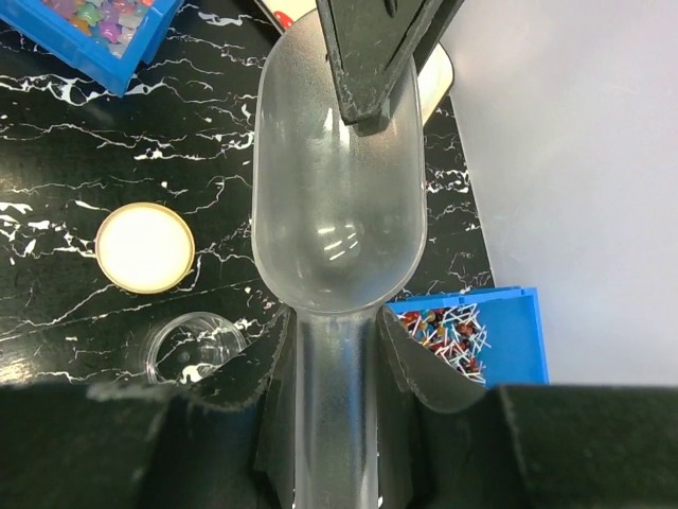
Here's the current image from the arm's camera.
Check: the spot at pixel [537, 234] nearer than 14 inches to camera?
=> No.
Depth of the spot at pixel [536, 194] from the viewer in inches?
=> 25.0 inches.
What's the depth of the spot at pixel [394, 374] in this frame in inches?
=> 3.4 inches.
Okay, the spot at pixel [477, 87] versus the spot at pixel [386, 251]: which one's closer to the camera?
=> The spot at pixel [386, 251].
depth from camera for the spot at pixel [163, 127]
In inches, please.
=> 16.5 inches.
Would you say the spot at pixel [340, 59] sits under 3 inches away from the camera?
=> No.
